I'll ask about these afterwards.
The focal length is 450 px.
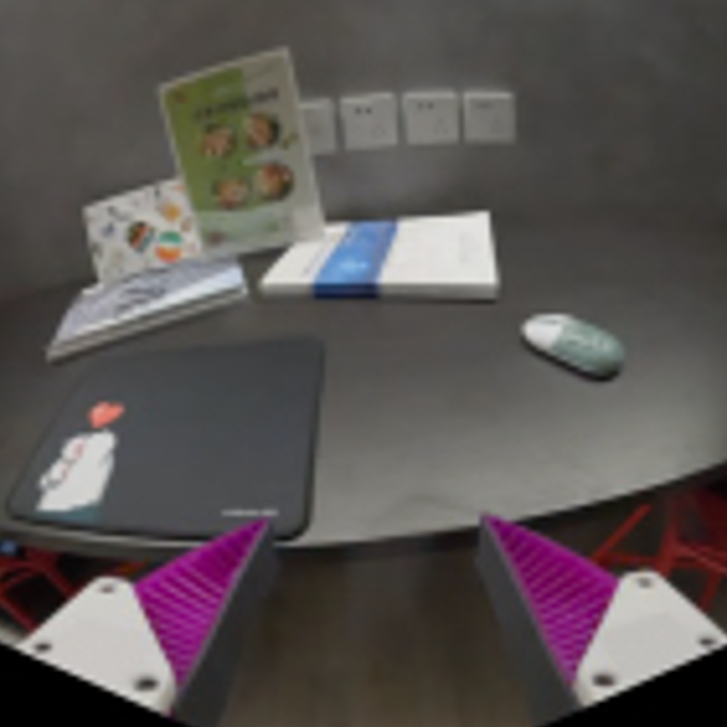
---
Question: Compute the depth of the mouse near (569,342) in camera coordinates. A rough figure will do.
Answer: 40 centimeters

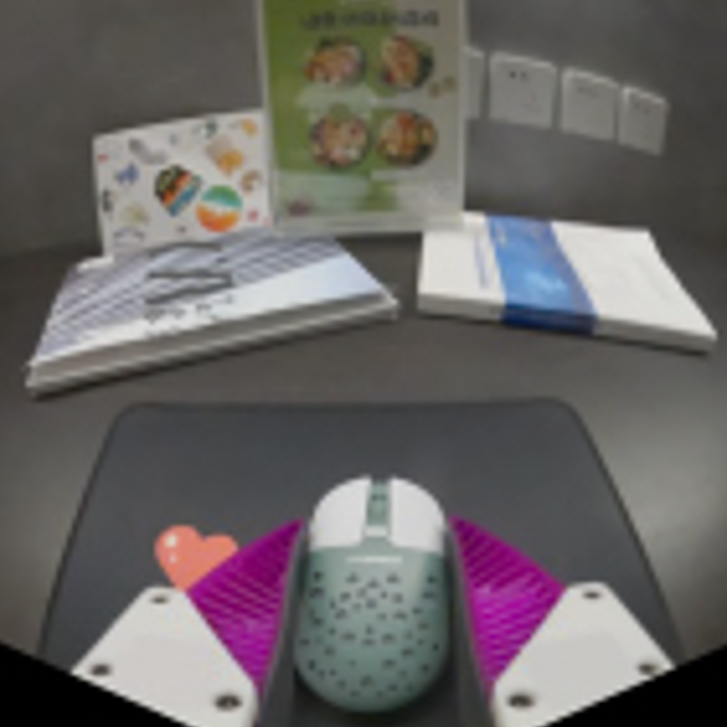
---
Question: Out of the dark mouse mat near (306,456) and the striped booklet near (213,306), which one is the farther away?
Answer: The striped booklet

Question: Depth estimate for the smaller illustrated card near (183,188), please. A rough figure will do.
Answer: 46 centimeters

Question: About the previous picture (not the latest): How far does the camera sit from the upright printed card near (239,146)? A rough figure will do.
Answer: 61 centimeters

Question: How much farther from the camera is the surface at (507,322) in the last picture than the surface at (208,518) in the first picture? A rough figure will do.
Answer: 7 centimeters

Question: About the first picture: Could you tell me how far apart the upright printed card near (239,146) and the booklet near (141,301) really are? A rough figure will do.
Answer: 27 centimeters

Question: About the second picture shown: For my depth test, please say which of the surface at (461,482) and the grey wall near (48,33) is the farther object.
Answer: The grey wall near (48,33)

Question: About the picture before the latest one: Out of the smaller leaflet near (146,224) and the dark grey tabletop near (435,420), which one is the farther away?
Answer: The smaller leaflet

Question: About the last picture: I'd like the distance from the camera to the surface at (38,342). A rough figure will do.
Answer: 33 centimeters

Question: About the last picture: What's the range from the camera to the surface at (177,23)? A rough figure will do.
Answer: 38 centimeters

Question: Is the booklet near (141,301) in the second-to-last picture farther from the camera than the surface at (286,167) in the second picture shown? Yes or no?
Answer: Yes

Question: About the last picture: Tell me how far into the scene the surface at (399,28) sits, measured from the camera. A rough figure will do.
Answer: 36 centimeters

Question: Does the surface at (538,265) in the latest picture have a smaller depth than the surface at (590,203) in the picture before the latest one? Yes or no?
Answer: Yes

